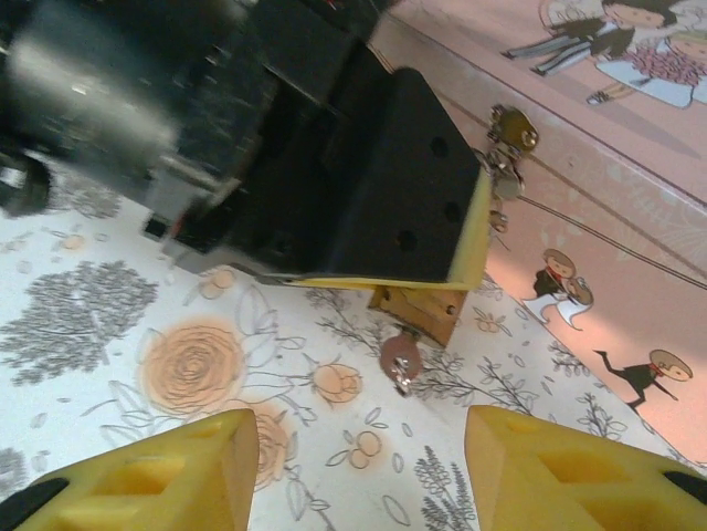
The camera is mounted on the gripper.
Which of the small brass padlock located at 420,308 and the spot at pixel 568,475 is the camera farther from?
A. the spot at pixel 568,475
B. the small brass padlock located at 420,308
B. the small brass padlock located at 420,308
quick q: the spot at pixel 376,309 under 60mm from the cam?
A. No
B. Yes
A. No
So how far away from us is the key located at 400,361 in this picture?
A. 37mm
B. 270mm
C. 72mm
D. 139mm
D. 139mm
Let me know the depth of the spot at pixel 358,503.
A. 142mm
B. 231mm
A. 142mm
